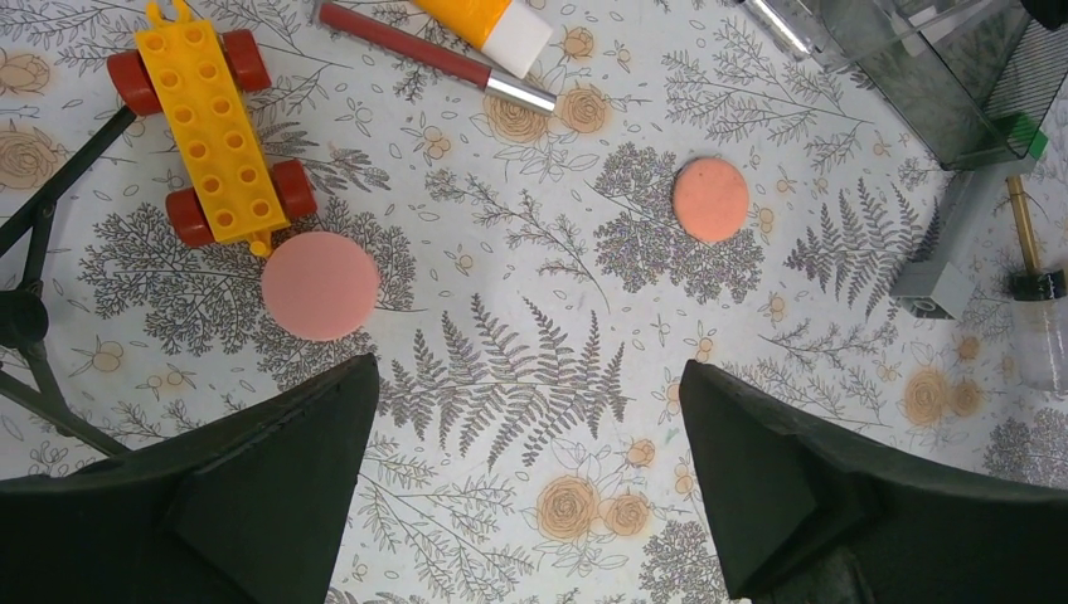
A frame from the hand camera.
> If a strip of tape covers one side edge of the picture far enough to hide the coral-pink round disc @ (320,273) but not the orange sunscreen tube, which edge is it on: left or right?
A: right
B: left
B: left
> If the coral-pink round disc had been mistakenly moved to exactly where the orange sunscreen tube is, which way would it need to go back in the image, right or left?
A: right
B: left
B: left
